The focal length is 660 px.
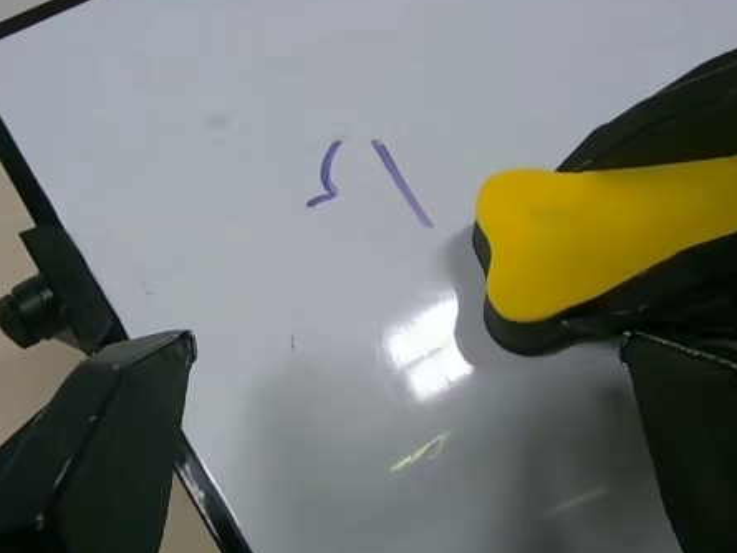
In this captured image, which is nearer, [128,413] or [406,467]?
[128,413]

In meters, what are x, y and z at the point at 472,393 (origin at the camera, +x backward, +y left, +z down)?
(-0.133, -0.021, 0.024)

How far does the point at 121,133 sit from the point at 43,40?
0.035 meters

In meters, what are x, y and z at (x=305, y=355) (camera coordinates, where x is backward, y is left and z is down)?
(-0.134, 0.013, 0.016)

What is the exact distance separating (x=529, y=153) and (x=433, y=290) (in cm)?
4.4

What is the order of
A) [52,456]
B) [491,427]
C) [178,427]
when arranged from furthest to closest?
[491,427] > [178,427] > [52,456]

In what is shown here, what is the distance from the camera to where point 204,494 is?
0.120 metres

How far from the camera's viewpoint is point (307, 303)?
0.456 feet

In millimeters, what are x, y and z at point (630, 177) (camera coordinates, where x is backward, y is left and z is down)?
(-135, -54, -20)

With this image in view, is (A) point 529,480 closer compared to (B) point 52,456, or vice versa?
(B) point 52,456

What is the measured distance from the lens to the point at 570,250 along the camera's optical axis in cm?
12.9

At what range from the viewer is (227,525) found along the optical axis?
4.64 inches

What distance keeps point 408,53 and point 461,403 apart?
0.090m

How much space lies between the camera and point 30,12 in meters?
0.167

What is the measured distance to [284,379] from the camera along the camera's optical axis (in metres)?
0.131

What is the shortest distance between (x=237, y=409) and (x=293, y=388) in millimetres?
12

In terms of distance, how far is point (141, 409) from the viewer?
0.258 ft

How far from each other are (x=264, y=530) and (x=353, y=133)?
0.300 feet

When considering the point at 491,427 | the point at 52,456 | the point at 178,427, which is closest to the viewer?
the point at 52,456

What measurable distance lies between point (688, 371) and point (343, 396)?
6.6cm

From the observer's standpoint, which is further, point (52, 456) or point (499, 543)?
point (499, 543)

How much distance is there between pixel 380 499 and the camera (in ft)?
0.398

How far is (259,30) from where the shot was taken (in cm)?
16.8
